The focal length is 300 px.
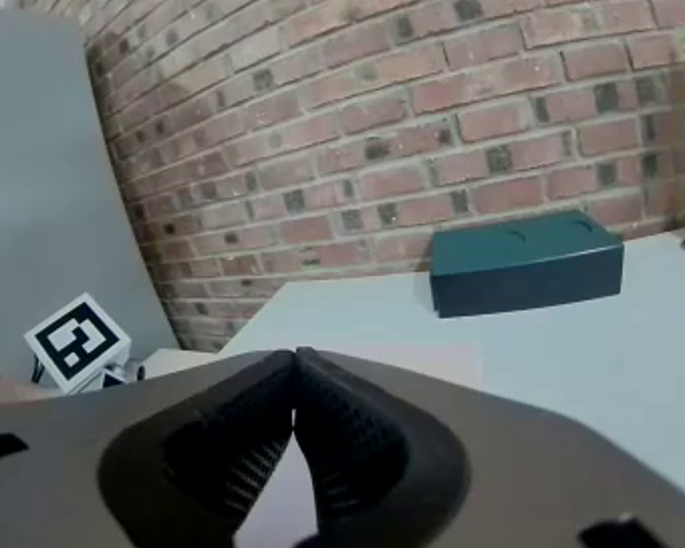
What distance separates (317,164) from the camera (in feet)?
1.721

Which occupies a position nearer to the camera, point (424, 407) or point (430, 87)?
point (424, 407)

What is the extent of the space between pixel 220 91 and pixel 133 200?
0.426 meters

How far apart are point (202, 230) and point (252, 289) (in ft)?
0.609

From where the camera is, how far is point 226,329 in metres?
0.802

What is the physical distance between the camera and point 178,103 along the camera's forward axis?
529mm

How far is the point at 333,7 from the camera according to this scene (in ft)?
1.244

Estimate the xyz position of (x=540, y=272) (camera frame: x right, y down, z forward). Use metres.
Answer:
(0.249, 0.008, 0.362)

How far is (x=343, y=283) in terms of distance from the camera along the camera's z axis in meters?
0.603

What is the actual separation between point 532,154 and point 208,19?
2.156 ft

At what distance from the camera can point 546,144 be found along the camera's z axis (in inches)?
16.43

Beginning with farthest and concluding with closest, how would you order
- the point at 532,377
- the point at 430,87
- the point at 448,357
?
the point at 430,87 → the point at 448,357 → the point at 532,377

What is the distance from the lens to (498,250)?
409 millimetres

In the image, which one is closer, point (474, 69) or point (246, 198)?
point (474, 69)

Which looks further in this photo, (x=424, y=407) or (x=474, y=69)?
(x=474, y=69)

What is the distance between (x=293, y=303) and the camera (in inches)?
22.61

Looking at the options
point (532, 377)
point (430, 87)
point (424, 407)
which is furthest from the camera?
point (430, 87)

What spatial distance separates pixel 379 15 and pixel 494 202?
1.199 ft

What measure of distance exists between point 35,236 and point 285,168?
1.749 ft

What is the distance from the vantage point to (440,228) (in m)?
0.526

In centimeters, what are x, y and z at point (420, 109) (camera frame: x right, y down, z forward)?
(13.3, -25.7, 43.8)

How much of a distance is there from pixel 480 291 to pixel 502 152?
0.755 ft

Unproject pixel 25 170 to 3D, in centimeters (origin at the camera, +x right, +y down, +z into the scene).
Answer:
(-62.3, -16.6, 38.1)
